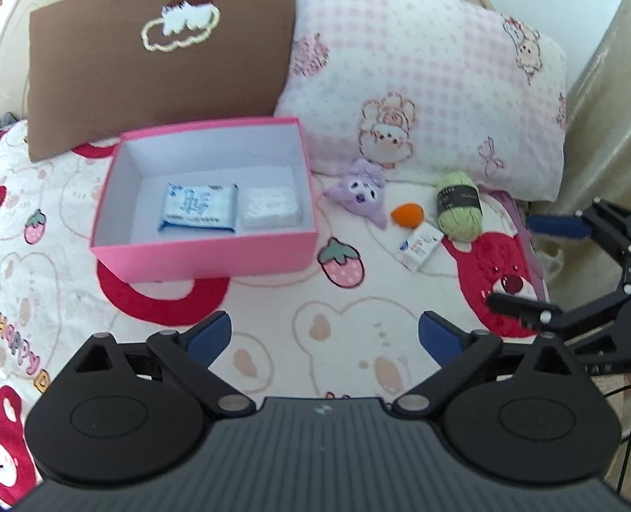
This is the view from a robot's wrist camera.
the spot at pixel (315, 234) observed depth ... 33.4 cm
sensor-to-spot at pixel (246, 270) distance ... 39.1 cm
depth of the spot at pixel (362, 178) ... 45.9 cm
camera-to-spot at pixel (186, 301) distance ... 37.6 cm
the spot at pixel (362, 178) → the spot at pixel (246, 270) length ... 22.5 cm
